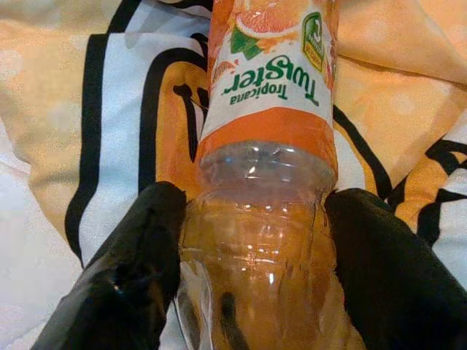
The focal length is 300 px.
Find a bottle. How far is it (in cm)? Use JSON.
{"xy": [249, 295], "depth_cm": 7.5}
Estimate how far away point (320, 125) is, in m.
0.093
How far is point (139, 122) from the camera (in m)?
0.123
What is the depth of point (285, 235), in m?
0.081
